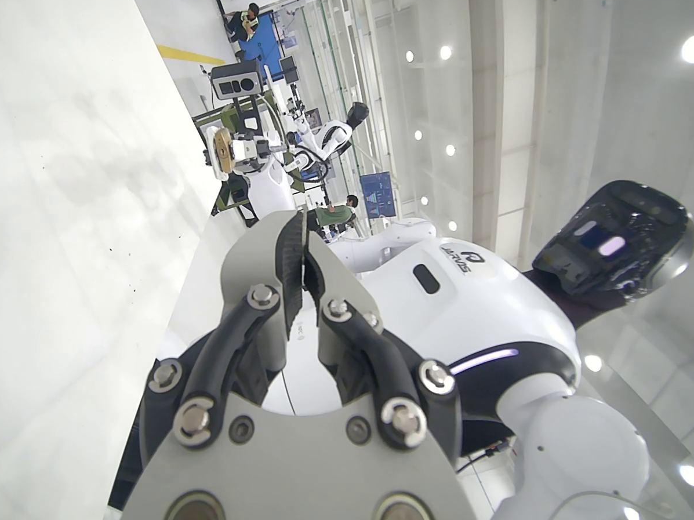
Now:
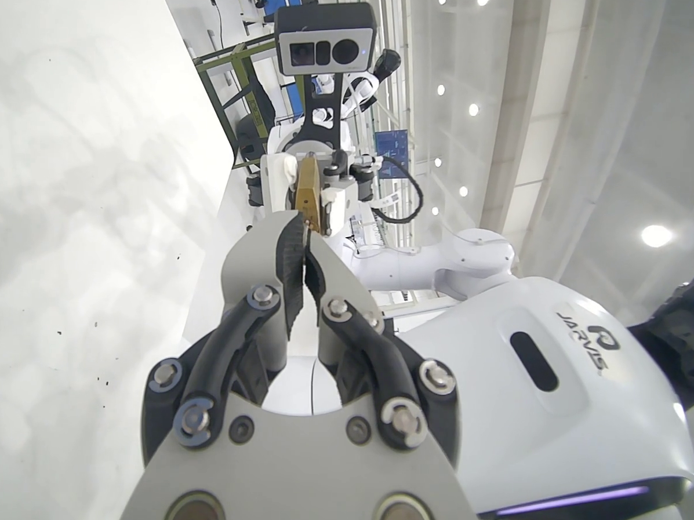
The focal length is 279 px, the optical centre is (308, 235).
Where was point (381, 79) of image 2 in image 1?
[354, 127]
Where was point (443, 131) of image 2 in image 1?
[425, 170]
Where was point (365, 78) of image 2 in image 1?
[339, 126]
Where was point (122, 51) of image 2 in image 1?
[143, 104]
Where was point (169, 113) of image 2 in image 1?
[173, 145]
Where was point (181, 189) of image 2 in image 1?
[182, 195]
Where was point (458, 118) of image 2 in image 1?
[438, 159]
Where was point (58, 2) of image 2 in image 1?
[107, 73]
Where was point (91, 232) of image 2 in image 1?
[125, 204]
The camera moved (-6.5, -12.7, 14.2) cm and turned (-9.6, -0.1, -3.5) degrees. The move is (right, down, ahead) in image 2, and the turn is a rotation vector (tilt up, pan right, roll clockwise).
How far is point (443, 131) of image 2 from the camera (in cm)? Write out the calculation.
Match in image 1: (425, 170)
Lens distortion: small
With the camera's turn undone = (425, 170) rotated by (9.6, 0.1, 3.5) degrees = (437, 126)
Shift in x = 437 - 443 = -6 px, too small to triangulate
Estimated depth ≈ 524.7 cm
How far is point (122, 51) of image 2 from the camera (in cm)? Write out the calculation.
Match in image 1: (143, 104)
Lens distortion: too large to triangulate
Estimated depth ≈ 33.4 cm
